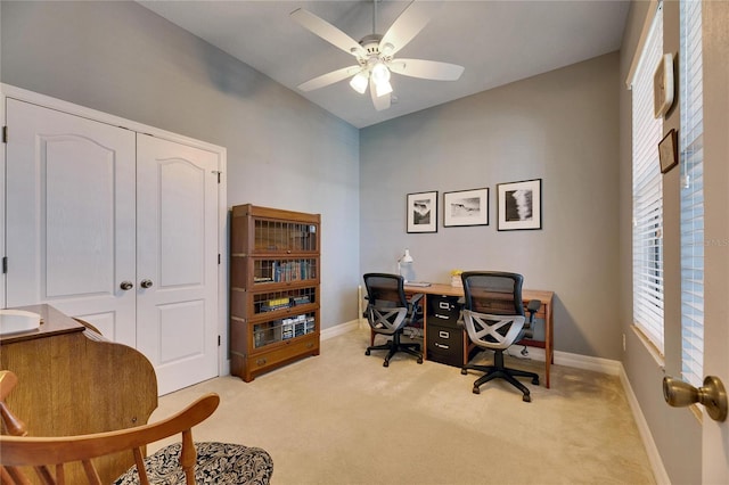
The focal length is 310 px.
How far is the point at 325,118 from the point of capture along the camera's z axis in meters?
4.11

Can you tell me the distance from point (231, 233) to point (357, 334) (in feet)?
7.22

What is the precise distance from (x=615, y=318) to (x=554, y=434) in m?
1.55

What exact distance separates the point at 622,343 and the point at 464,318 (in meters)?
1.48

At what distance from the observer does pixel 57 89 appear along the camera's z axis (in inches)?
80.3

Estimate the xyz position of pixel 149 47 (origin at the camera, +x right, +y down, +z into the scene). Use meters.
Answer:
(-1.71, -1.55, 2.46)

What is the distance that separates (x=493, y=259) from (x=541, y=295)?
668 millimetres

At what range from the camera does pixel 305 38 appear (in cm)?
271

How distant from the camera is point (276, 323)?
10.2 feet

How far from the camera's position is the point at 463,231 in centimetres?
377

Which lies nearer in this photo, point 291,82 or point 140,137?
point 140,137

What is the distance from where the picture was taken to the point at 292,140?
3.67 metres

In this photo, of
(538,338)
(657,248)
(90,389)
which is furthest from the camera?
(538,338)

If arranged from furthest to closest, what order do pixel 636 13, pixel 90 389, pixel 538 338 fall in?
pixel 538 338
pixel 636 13
pixel 90 389

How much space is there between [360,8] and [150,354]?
3.17 meters

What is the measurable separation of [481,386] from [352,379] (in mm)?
1121

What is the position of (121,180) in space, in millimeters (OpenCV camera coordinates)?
(-1814, -463, 2305)

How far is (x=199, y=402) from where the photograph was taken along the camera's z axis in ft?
2.51

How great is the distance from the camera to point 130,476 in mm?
1058

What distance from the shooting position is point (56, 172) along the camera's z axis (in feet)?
6.61

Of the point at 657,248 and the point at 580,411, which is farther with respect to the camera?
the point at 580,411

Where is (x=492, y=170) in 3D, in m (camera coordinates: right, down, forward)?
(1.47, -0.83, 3.55)

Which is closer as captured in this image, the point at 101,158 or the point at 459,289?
the point at 101,158
